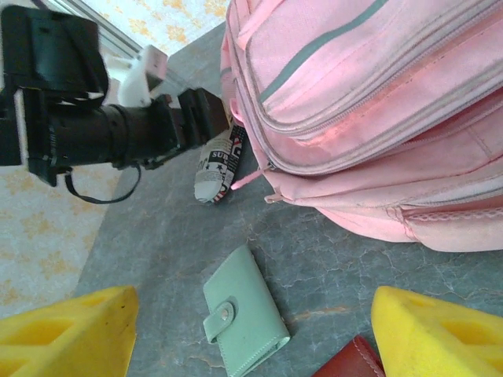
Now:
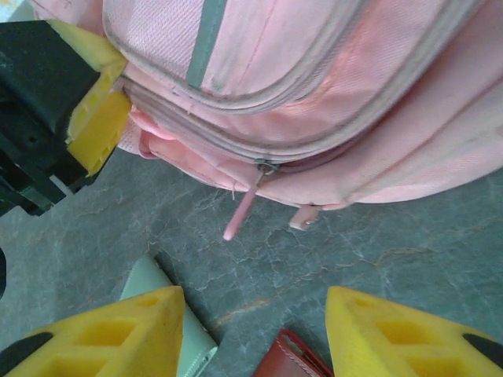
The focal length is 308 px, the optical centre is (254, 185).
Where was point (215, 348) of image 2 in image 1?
[288, 338]
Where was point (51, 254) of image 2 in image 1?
[156, 231]
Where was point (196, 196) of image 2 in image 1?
[302, 209]
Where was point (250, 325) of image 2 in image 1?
[326, 327]
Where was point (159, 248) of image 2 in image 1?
[257, 245]
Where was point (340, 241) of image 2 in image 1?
[433, 271]
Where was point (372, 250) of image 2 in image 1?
[463, 286]
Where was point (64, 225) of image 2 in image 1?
[174, 209]
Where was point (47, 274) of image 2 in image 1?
[147, 246]
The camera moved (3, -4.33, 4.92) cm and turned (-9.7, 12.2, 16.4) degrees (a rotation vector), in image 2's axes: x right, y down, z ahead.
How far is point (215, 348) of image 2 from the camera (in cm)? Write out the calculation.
In image 1: (288, 338)
Lens distortion: small
Without the rotation = (288, 338) rotated by (9.7, -12.2, -16.4) degrees = (255, 271)
Parallax in y = 271 - 348 = -77 px
Pixels from centre = 271 - 185 = 86 px
Depth = (focal length * move down - pixels from centre * move ahead) / parallax = (308 * (-4.33) - 86 * 4.92) / (-77) = (-1333.64 - 423.12) / (-77) = -1756.76 / (-77) = 22.8 cm
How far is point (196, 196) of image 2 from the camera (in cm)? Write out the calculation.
In image 1: (302, 209)
Lens distortion: small
Without the rotation = (302, 209) rotated by (9.7, -12.2, -16.4) degrees = (234, 152)
Parallax in y = 152 - 196 = -44 px
Pixels from centre = 152 - 185 = -33 px
Depth = (focal length * move down - pixels from centre * move ahead) / parallax = (308 * (-4.33) - (-33) * 4.92) / (-44) = (-1333.64 - (-162.36)) / (-44) = -1171.28 / (-44) = 26.6 cm
